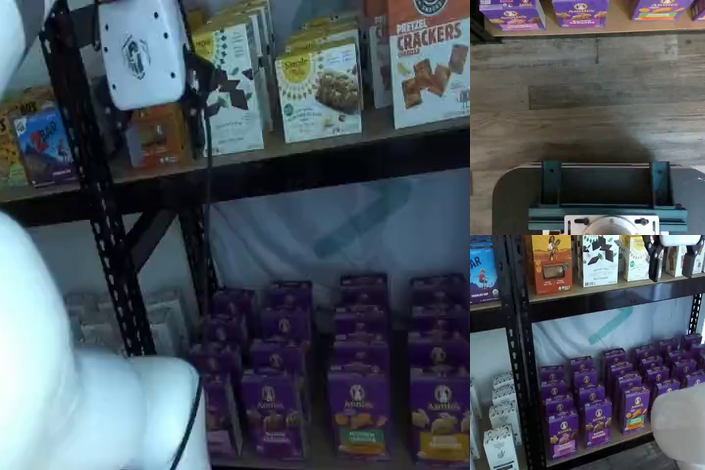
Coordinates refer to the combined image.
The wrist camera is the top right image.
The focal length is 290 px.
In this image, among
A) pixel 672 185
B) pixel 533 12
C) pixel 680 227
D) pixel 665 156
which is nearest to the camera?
pixel 680 227

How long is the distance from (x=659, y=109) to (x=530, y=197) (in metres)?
0.53

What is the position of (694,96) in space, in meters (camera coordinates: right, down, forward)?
(0.353, -0.070, 0.984)

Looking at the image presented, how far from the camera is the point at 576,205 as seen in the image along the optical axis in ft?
1.93

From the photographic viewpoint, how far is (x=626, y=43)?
3.262ft

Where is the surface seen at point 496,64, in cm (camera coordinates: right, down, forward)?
(-30.6, -17.7, 99.8)

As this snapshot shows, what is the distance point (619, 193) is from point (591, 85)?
1.426ft

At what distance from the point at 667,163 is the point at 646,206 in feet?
0.34

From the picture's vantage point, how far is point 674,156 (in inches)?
38.40

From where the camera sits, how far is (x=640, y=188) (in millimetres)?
657

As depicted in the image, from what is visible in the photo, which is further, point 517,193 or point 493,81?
point 493,81

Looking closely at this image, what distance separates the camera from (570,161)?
980 millimetres

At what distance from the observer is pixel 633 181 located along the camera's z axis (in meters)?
0.66

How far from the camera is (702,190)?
25.53 inches

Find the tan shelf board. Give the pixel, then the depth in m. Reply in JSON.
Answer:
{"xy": [619, 26], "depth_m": 0.927}

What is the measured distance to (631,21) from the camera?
0.93 meters

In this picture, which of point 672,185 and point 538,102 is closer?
point 672,185

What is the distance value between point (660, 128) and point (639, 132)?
0.07 meters
